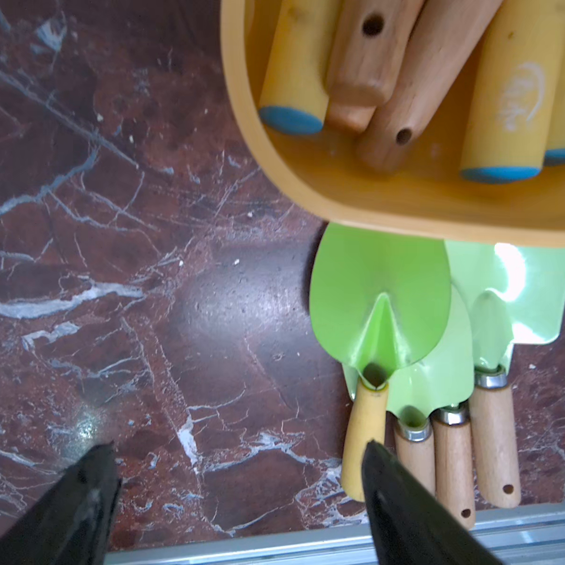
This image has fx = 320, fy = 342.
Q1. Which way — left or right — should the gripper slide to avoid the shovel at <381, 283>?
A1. Left

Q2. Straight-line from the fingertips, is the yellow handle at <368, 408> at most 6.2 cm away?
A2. No

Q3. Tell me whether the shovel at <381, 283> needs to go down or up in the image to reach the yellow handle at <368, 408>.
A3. Down

